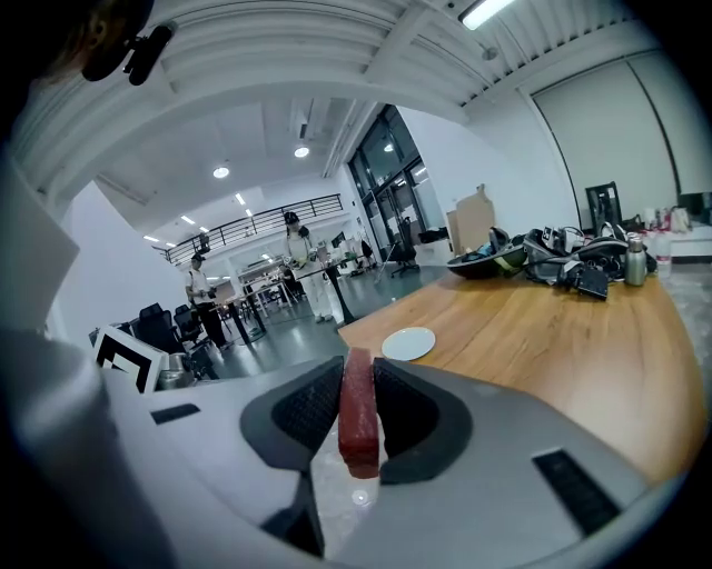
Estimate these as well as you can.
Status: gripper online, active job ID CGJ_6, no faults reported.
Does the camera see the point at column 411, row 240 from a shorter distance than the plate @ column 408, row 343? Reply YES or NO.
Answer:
NO
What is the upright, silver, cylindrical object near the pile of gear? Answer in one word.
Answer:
Bottle
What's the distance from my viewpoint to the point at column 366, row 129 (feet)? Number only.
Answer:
14.0
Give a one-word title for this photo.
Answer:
Workspace
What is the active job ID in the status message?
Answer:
The active job ID is CGJ_6.
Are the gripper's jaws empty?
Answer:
No, they're holding something.
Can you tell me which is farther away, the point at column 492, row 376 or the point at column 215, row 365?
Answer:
point at column 215, row 365
